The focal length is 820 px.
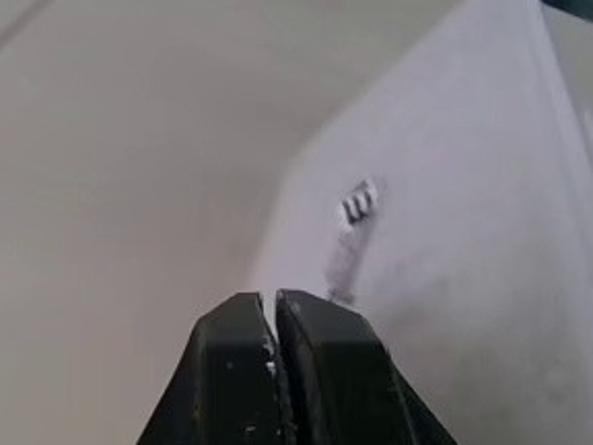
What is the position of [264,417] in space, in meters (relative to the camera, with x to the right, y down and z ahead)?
(-0.003, 0.016, 0.068)

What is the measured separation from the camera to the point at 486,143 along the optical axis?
135mm

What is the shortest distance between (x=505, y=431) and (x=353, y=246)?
0.210 feet

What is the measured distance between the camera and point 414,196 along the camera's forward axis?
14.6 centimetres

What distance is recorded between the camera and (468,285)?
11.8 centimetres

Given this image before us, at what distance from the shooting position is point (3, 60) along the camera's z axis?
284 mm

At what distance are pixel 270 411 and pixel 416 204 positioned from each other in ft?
0.26

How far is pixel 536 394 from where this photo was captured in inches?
3.73

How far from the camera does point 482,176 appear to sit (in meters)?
0.13

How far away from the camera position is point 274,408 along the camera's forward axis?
69 mm

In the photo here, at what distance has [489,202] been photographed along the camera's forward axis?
0.12 m

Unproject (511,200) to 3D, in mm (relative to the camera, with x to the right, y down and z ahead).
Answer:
(30, -3, 121)

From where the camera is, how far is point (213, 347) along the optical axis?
0.07 m

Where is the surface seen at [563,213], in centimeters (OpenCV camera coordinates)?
(3.4, -0.1, 11.0)

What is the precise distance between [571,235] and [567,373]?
0.02 meters

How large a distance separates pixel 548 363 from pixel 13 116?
0.21m
